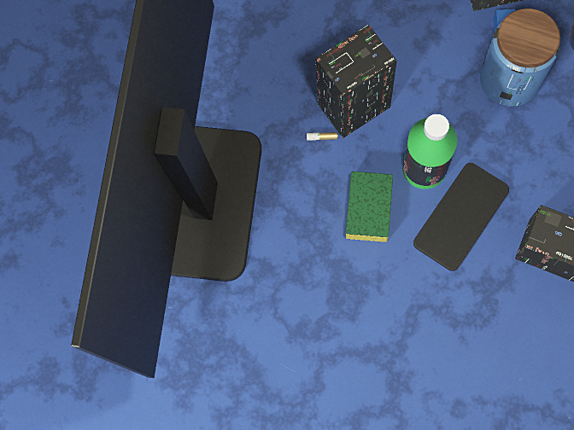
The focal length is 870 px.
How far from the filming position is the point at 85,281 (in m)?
0.787

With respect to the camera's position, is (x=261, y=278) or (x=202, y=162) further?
(x=261, y=278)

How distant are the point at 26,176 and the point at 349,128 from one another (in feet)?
1.539

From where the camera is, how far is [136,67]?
858 mm

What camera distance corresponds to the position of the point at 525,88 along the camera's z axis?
117.7 centimetres

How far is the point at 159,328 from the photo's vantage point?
3.528ft

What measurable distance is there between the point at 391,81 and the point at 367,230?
0.668 ft

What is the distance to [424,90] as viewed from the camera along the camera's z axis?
1.259 metres

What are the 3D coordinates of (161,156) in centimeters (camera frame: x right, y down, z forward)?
(-13.9, -6.5, 96.5)

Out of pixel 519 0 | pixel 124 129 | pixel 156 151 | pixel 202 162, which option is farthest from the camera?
pixel 519 0

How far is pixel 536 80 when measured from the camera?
3.810 feet

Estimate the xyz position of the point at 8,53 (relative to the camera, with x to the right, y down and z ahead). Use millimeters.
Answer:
(-417, -242, 1314)

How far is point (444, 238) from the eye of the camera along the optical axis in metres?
1.189

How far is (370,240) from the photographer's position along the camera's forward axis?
3.928 feet

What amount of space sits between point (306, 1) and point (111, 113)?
335 mm

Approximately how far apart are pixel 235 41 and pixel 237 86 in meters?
0.073

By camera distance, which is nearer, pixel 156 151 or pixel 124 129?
pixel 124 129
